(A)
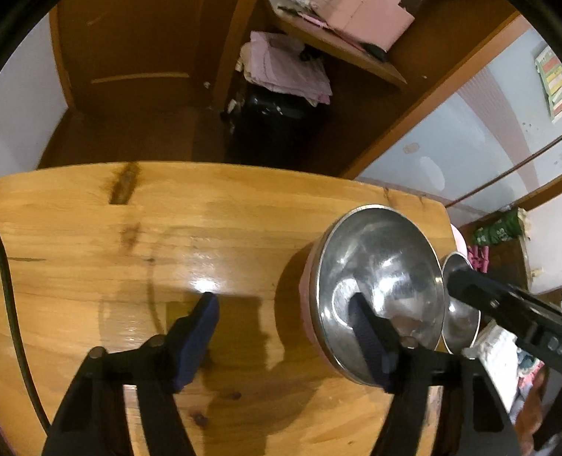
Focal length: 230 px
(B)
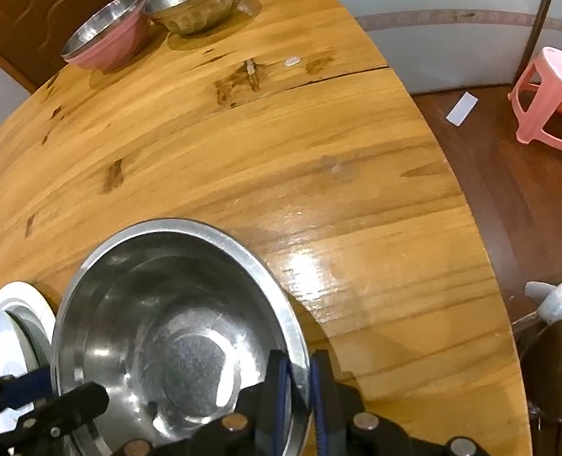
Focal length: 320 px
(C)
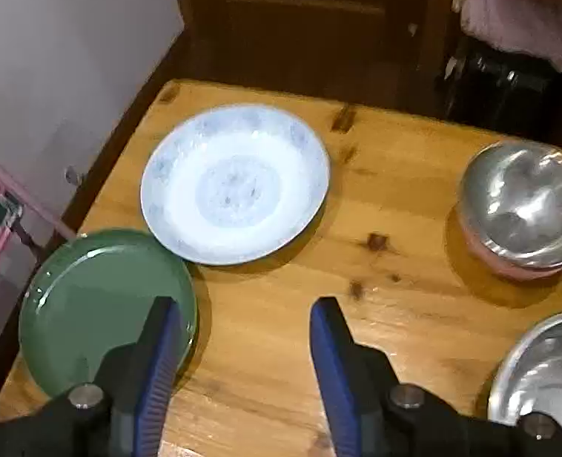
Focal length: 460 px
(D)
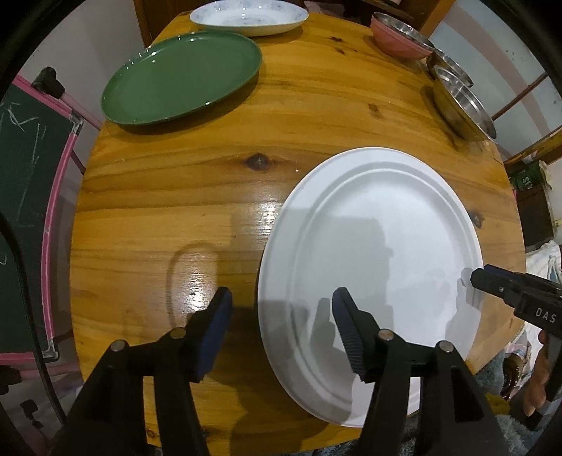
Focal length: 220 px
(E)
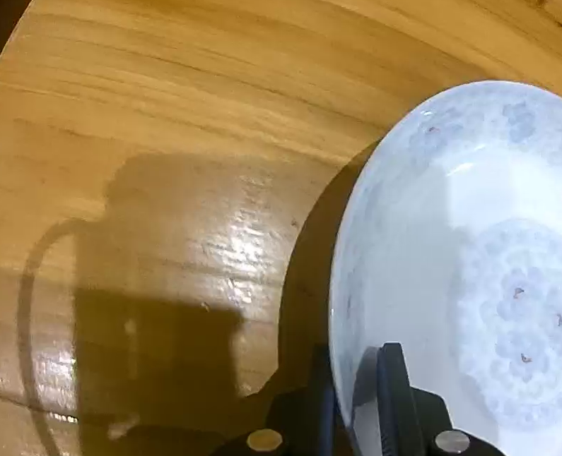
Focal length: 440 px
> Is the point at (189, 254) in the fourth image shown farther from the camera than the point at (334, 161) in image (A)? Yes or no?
no
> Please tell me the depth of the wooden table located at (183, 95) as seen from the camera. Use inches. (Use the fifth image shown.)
about 5.4 in
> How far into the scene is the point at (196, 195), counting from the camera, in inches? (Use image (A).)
about 6.6 in
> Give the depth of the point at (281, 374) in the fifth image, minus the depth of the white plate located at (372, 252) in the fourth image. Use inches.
-1.0 in
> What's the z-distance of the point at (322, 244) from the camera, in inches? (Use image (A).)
about 4.6 in
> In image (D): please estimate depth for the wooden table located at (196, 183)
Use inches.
about 5.8 in
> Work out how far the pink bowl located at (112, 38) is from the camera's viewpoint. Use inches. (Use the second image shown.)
about 10.1 in
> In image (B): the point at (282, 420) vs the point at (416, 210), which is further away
the point at (416, 210)
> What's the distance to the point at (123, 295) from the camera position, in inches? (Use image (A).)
about 4.9 in
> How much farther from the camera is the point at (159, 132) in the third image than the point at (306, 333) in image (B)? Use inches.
12.7 in
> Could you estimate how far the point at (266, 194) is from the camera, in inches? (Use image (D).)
about 6.0 in
